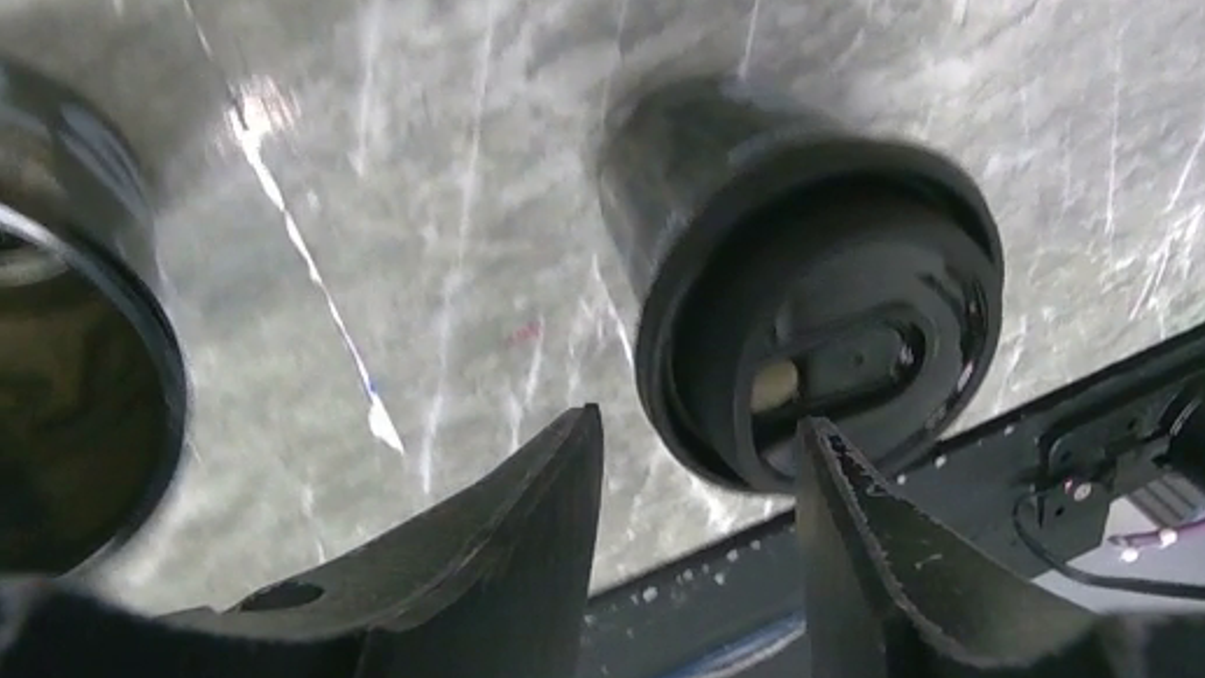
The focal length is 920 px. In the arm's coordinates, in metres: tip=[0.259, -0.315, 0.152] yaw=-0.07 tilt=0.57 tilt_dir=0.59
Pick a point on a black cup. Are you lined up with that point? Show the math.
Black cup: at (812, 264)
Spot straight below the gripper: (492, 156)
Error right in the picture ≈ 0.035 m
Error up in the picture ≈ 0.010 m (as if seen from straight overhead; perspective puts the point's pixel below the landing spot)
Picture right, in the arm's axes = (cos(yaw), sin(yaw)) = (cos(-0.07), sin(-0.07)) = (0.998, -0.070)
Picture up, in the arm's axes = (-sin(yaw), cos(yaw)) = (0.070, 0.998)
Move = error right · picture right + error up · picture up = 0.035 · (0.998, -0.070) + 0.010 · (0.070, 0.998) = (0.036, 0.008) m
Target = tip + move = (0.259, -0.315) + (0.036, 0.008) = (0.295, -0.307) m
Length of the move = √(0.036² + 0.008²) = 0.037 m
Lined up (within 0.02 m)? 0.037 ≥ 0.02, so no
